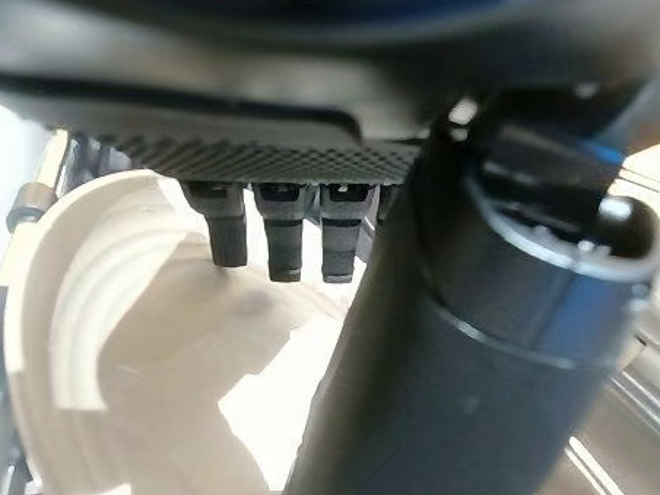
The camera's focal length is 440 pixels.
Q: What's the depth to the point at (164, 173)?
A: The depth is 87 mm.
Q: What's the depth to the point at (291, 373)?
A: The depth is 164 mm.
Q: What's the depth to the point at (260, 386)?
A: The depth is 153 mm.
Q: What's the depth to the point at (178, 88)?
A: The depth is 55 mm.
Q: What's the depth to the point at (338, 357)?
A: The depth is 72 mm.
Q: What's the depth to the point at (266, 419)?
A: The depth is 143 mm.
Q: Can you tell how far the point at (557, 129) is from the camera?
A: The camera is 55 mm from the point at (557, 129).
